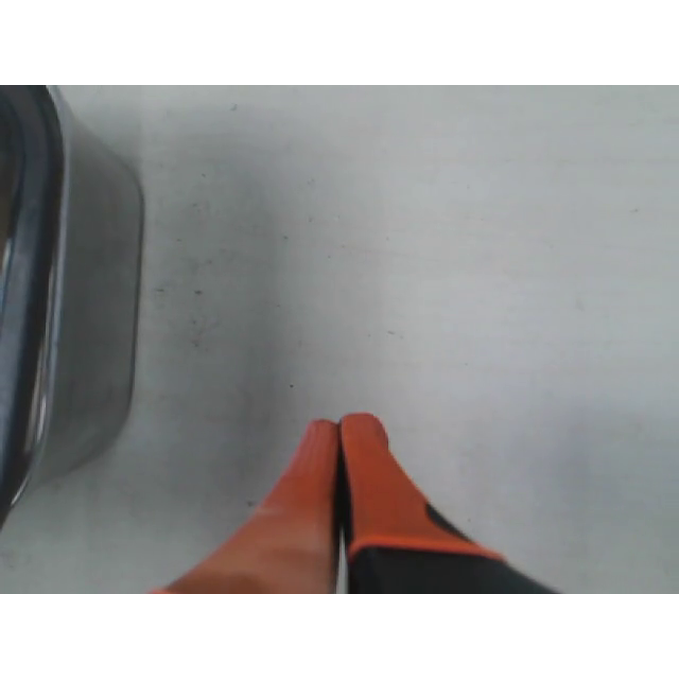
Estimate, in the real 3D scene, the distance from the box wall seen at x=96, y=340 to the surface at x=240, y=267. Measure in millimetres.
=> 57
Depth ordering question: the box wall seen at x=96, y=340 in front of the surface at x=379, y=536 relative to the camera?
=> no
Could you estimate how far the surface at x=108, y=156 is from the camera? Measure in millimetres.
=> 192
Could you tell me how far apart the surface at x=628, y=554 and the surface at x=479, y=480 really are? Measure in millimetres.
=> 53
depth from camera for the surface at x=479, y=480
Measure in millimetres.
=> 185
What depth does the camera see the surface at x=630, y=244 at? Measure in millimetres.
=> 185
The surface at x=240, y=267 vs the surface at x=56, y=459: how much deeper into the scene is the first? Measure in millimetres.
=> 36
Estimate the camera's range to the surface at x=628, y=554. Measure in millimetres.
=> 175
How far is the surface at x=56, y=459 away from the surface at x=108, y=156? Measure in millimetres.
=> 107
